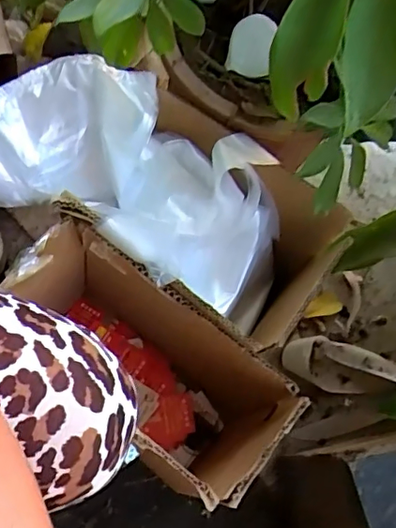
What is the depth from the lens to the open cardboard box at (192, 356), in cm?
62.1
